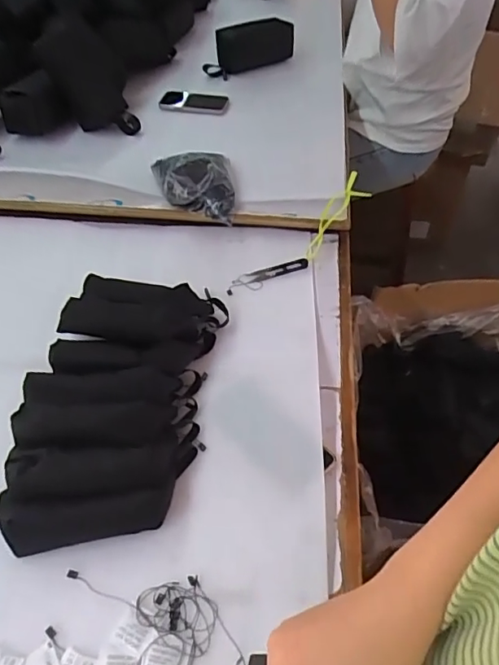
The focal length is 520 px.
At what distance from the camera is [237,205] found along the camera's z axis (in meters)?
0.90

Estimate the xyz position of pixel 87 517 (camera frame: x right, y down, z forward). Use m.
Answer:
(-0.172, 0.196, 0.555)

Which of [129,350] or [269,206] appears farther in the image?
[269,206]

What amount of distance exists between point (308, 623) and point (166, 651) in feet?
0.87

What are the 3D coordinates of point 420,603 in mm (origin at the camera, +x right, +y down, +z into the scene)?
(95, 150, 287)

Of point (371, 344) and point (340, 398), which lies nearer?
point (340, 398)

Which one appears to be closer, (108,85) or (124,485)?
(124,485)

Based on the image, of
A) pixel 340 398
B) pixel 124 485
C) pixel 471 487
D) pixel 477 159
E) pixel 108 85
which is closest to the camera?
pixel 471 487

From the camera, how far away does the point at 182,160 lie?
90.2cm

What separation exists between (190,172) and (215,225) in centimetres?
9.9

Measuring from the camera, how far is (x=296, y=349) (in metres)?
0.76

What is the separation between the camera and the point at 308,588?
0.55 m

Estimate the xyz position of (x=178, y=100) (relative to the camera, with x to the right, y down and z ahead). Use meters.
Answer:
(-0.165, -0.542, 1.232)

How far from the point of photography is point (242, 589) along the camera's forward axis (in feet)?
1.78

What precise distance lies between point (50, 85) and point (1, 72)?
0.10 meters

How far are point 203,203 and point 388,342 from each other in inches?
22.02

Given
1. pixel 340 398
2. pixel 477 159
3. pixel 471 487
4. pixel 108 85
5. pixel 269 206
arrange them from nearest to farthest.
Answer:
pixel 471 487, pixel 340 398, pixel 269 206, pixel 108 85, pixel 477 159

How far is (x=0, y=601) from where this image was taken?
1.751ft

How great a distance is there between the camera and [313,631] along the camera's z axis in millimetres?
289

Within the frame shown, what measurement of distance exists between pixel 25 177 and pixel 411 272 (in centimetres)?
161.9

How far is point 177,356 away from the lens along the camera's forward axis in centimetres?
69.6

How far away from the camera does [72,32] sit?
1.12m

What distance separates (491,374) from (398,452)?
27.8 centimetres
